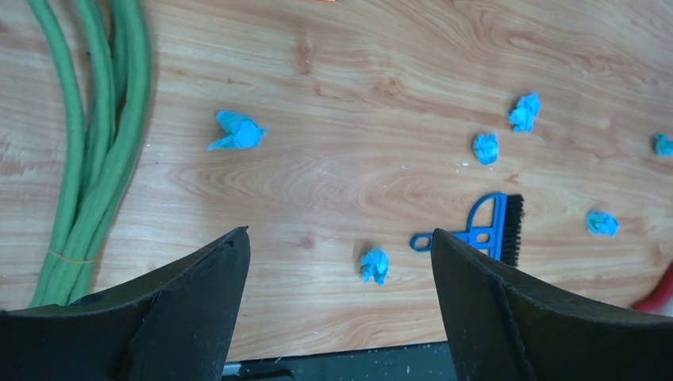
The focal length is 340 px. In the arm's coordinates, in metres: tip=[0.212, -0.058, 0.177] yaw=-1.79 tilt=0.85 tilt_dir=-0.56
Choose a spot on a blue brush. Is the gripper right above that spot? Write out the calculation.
Blue brush: at (501, 244)
Spot straight below the gripper: (271, 193)
Error right in the picture ≈ 0.275 m
Error up in the picture ≈ -0.069 m
Picture right, in the arm's axes = (cos(yaw), sin(yaw)) = (cos(-1.79), sin(-1.79)) = (-0.217, -0.976)
Picture up, in the arm's axes = (-sin(yaw), cos(yaw)) = (0.976, -0.217)
Move = error right × picture right + error up × picture up = 0.275 × (-0.217, -0.976) + (-0.069) × (0.976, -0.217) = (-0.127, -0.253) m
New position = tip + move = (0.212, -0.058) + (-0.127, -0.253) = (0.085, -0.311) m
Length of the move = √((-0.127)² + (-0.253)²) = 0.283 m
Lined up (within 0.02 m)? 0.283 ≥ 0.02, so no
